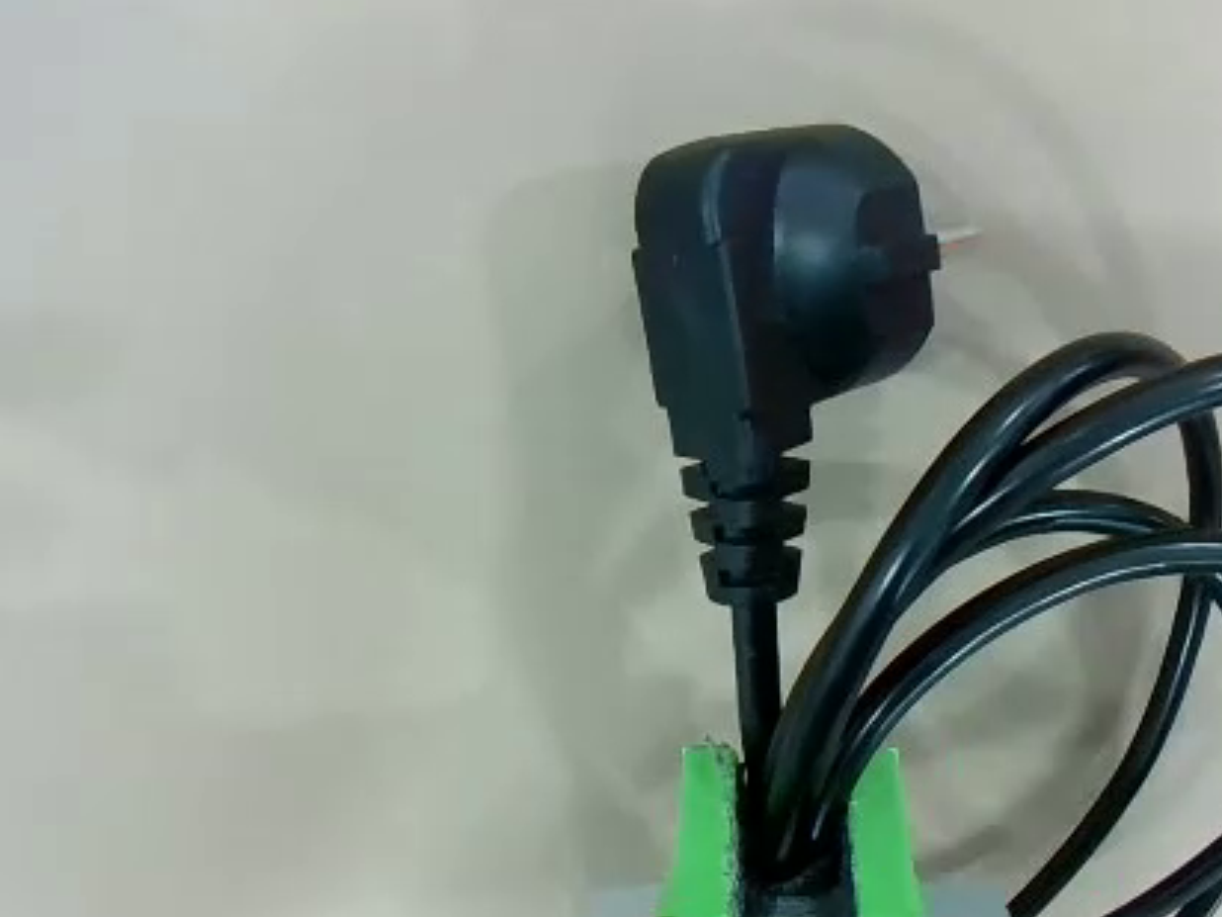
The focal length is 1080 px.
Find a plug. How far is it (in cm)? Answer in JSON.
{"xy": [787, 256], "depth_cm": 12.1}
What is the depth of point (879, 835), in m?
0.125
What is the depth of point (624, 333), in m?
0.166
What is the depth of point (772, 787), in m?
0.139
